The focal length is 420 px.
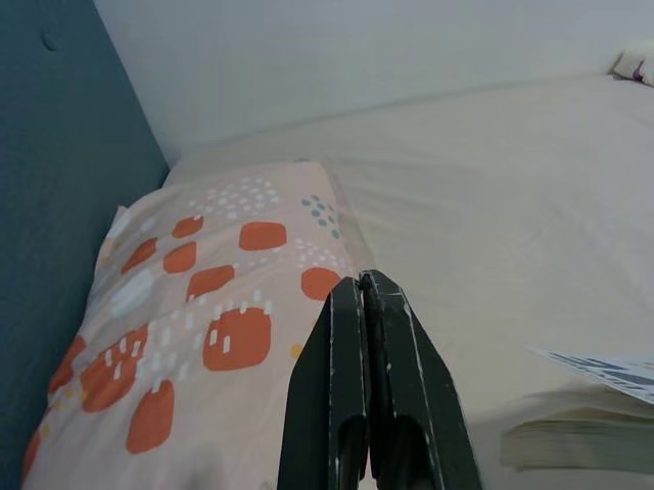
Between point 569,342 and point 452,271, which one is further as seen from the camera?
point 452,271

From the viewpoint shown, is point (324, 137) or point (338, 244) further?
point (324, 137)

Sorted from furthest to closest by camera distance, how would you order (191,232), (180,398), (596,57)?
(596,57)
(191,232)
(180,398)

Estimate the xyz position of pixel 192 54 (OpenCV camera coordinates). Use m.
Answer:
(-0.278, -0.378, 0.843)

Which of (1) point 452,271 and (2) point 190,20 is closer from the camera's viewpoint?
(1) point 452,271

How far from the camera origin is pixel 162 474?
0.319 metres

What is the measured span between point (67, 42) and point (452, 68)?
28.86 inches

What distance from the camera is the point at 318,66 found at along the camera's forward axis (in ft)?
2.920

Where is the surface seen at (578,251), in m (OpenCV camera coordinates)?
(0.330, 0.012, 0.561)

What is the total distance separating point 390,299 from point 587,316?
491 millimetres

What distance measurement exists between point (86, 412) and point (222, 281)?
16.9 cm

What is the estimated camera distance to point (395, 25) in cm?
85.9

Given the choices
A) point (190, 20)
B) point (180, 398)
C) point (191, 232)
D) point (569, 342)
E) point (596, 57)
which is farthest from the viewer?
point (596, 57)

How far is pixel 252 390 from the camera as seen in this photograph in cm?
35.0

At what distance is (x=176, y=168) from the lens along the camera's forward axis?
914 millimetres

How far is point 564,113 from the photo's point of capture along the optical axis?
84.6 centimetres

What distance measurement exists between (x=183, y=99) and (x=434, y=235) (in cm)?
61.3

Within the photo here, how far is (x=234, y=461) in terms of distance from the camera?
0.316m

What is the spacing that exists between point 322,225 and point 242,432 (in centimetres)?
29.5

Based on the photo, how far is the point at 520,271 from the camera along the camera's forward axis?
0.551 metres

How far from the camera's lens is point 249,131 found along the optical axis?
3.151 ft

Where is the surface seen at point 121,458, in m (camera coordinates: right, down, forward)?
(-0.168, 0.173, 0.334)

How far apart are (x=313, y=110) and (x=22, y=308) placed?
0.687 m
